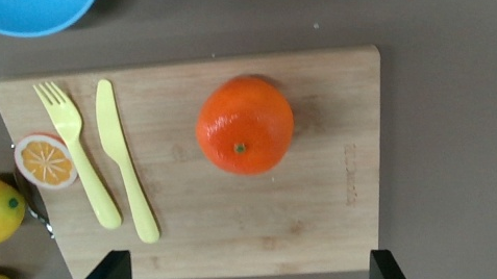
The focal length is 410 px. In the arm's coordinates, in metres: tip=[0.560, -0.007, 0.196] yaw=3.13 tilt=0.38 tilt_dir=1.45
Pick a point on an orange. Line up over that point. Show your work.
Orange: at (245, 127)
Where the gripper would land: (270, 96)
Gap right in the picture: about -0.018 m
Gap up in the picture: about -0.014 m
Picture right, in the arm's axes = (cos(yaw), sin(yaw)) = (cos(3.13), sin(3.13)) = (-1.000, 0.012)
Picture up, in the arm's axes = (-sin(yaw), cos(yaw)) = (-0.012, -1.000)
Move = gap right * picture right + gap up * picture up = -0.018 * (-1.000, 0.012) + (-0.014) * (-0.012, -1.000) = (0.018, 0.014) m
Goal = tip + move = (0.560, -0.007) + (0.018, 0.014) = (0.578, 0.007) m
Distance to move = sqrt(0.018^2 + 0.014^2) = 0.023 m
Already lined up (within 0.02 m)? 0.023 >= 0.02, so no
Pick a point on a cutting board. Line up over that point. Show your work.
Cutting board: at (302, 217)
Where the gripper would land: (270, 96)
Gap right in the picture: about 0.026 m
Gap up in the picture: about -0.143 m
Picture right, in the arm's axes = (cos(yaw), sin(yaw)) = (cos(3.13), sin(3.13)) = (-1.000, 0.012)
Picture up, in the arm's axes = (-sin(yaw), cos(yaw)) = (-0.012, -1.000)
Move = gap right * picture right + gap up * picture up = 0.026 * (-1.000, 0.012) + (-0.143) * (-0.012, -1.000) = (-0.024, 0.143) m
Goal = tip + move = (0.560, -0.007) + (-0.024, 0.143) = (0.536, 0.136) m
Distance to move = sqrt((-0.024)^2 + 0.143^2) = 0.145 m
Already lined up (within 0.02 m)? 0.145 >= 0.02, so no
